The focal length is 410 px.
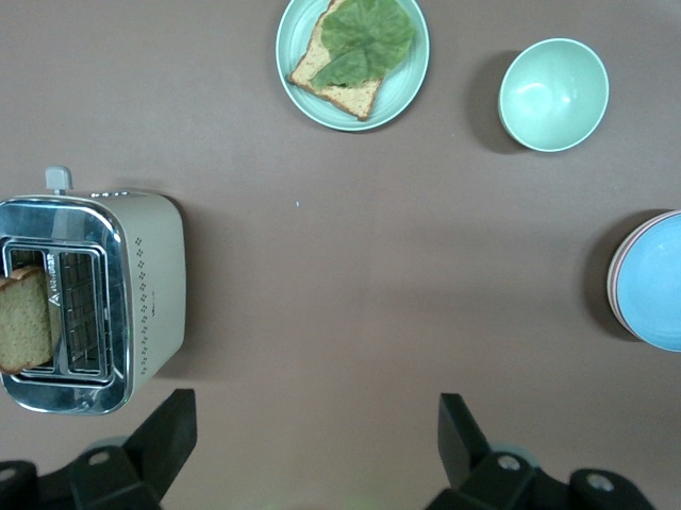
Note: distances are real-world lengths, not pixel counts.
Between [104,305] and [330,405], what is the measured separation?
1.187 ft

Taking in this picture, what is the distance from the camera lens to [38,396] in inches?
18.53

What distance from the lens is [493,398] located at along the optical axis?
0.643 meters

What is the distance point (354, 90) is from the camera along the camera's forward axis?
0.539 metres

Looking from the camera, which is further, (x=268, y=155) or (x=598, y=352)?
(x=598, y=352)

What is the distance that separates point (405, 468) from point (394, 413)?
99mm

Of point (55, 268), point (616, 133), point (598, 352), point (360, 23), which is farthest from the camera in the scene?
point (598, 352)

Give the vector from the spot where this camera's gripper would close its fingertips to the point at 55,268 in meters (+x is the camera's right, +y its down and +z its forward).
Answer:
(-0.297, -0.053, 0.272)

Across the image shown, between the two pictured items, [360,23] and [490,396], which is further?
[490,396]

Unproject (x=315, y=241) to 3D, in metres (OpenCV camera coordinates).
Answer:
(-0.041, -0.026, 0.601)

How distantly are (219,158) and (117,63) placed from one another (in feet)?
0.608

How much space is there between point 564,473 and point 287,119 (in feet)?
2.303

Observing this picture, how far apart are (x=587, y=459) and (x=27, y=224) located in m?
0.842

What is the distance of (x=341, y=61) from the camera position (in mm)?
520

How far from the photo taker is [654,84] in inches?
21.82

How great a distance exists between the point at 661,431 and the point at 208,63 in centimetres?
87.9

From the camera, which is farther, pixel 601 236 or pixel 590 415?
pixel 590 415

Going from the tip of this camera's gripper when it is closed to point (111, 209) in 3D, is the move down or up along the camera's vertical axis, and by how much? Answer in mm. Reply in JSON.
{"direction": "up", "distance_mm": 116}

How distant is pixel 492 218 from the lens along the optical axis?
0.591 metres

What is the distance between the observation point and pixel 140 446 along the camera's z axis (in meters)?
0.116

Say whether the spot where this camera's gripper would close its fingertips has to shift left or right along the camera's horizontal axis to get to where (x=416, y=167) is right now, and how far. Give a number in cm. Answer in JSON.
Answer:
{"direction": "right", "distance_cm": 11.2}

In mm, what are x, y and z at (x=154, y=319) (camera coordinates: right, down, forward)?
(-234, 74, 507)

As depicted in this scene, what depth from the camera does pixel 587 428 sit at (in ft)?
2.131

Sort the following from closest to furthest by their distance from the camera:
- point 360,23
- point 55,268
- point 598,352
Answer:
point 55,268, point 360,23, point 598,352

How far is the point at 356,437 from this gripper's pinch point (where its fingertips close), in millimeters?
543

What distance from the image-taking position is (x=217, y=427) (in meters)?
0.659

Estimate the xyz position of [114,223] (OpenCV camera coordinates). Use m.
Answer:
(-0.241, -0.038, 0.430)
